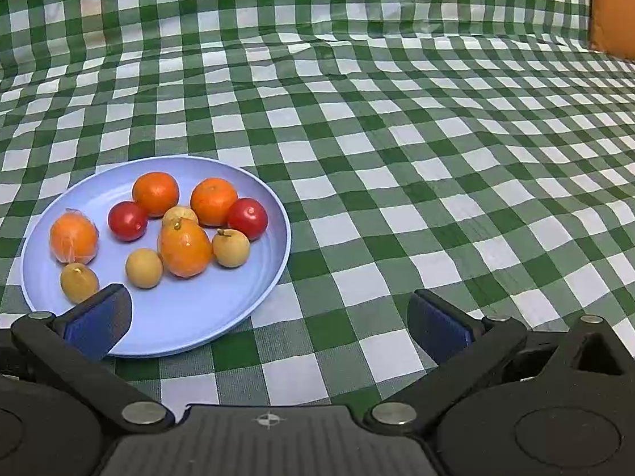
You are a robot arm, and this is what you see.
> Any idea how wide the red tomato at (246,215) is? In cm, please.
3.0 centimetres
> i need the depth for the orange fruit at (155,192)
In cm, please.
32.6 centimetres
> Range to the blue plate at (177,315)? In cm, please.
26.3 centimetres
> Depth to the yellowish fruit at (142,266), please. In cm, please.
27.0 centimetres
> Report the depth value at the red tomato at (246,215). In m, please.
0.303 metres
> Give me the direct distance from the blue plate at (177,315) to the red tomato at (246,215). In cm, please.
8.7 centimetres
